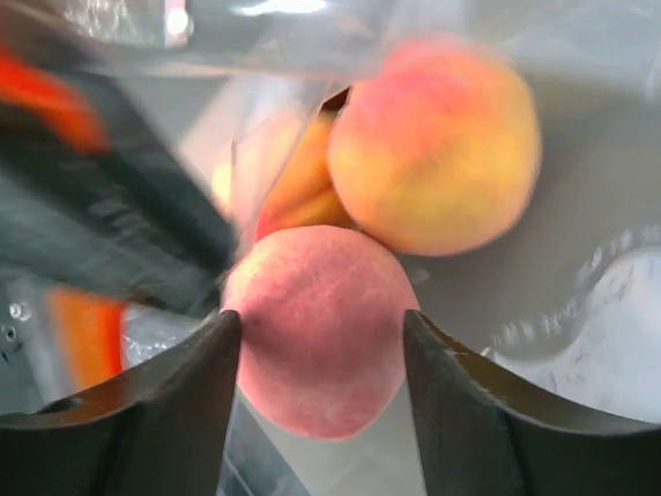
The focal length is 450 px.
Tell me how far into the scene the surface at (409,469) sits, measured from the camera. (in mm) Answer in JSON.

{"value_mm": 223}

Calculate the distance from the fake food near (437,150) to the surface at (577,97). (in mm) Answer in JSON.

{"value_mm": 121}

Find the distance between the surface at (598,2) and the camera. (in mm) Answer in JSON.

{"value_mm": 225}

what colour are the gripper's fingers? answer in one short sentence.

they're black.

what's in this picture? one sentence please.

a dark gripper is reaching around a round pinkish fruit that looks like a peach, with another peach-like fruit and some orange and clear plastic-looking things nearby.

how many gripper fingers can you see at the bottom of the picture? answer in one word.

two

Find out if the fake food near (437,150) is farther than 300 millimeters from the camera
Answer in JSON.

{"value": false}

